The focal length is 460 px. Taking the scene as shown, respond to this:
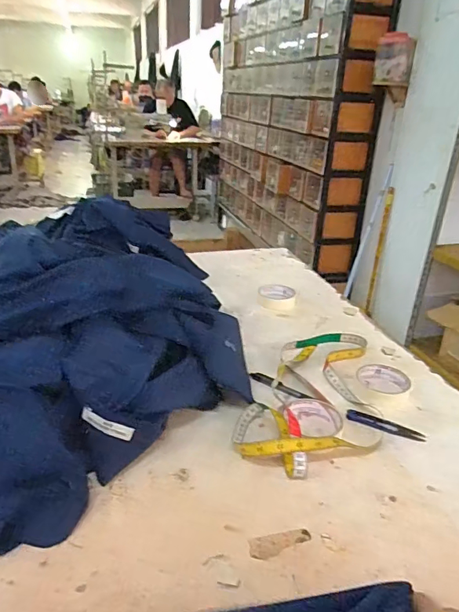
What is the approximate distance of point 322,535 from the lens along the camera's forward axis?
1.598ft

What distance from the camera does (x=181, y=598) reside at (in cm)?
42.4

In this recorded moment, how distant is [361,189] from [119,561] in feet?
7.200

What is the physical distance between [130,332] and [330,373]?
0.335 meters

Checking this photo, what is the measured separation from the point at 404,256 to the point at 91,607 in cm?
189.0

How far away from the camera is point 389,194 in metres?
2.103

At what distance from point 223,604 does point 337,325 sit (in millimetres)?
595

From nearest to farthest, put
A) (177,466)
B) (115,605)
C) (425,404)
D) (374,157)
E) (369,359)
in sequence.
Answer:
(115,605)
(177,466)
(425,404)
(369,359)
(374,157)

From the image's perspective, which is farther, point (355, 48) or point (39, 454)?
point (355, 48)

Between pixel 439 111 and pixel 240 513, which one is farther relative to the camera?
pixel 439 111

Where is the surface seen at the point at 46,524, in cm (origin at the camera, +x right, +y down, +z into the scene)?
(-18.9, 22.5, 47.6)

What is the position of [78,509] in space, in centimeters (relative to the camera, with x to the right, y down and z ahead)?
(-16.1, 21.8, 49.3)

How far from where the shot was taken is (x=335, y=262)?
2.437 meters

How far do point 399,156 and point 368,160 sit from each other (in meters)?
0.244

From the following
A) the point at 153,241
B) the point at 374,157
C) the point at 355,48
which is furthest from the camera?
the point at 374,157

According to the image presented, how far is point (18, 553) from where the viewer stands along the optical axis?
0.454 metres

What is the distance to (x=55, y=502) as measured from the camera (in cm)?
48.8

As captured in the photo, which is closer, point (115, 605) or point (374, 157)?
point (115, 605)

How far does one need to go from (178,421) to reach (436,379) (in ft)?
1.403

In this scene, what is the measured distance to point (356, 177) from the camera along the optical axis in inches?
90.44

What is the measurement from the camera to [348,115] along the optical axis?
6.994 ft

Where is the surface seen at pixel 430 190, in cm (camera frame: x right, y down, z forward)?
(80.3, -46.0, 184.3)

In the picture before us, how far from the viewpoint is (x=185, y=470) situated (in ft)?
1.854
